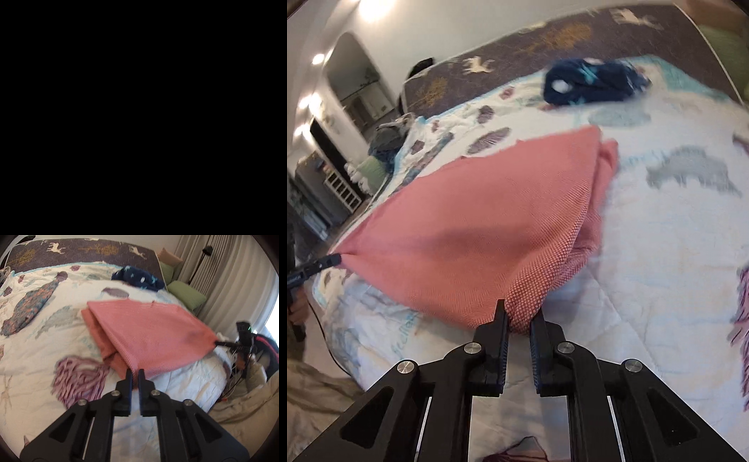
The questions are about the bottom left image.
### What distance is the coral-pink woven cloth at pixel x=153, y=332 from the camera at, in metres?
About 0.229 metres.

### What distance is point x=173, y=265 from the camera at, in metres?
About 1.228 metres.

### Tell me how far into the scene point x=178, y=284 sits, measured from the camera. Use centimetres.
About 122.4 centimetres.

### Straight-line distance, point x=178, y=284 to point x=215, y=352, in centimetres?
About 129.8 centimetres.

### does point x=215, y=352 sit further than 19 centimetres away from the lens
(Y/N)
Y.

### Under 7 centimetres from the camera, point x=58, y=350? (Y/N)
N.

